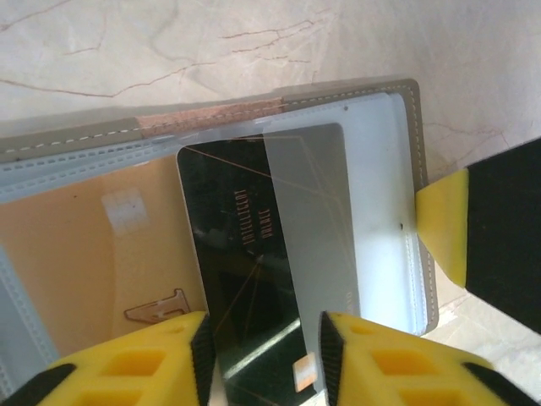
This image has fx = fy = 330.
Find out if the card holder at (376,161) is farther than 0.2m from the camera
=> no
How far do you reckon the card holder at (376,161) is from the black card at (241,279) (m)?
=> 0.061
ok so the spot at (424,288) and the spot at (331,291), which one is further away from the camera in this shot
=> spot at (424,288)
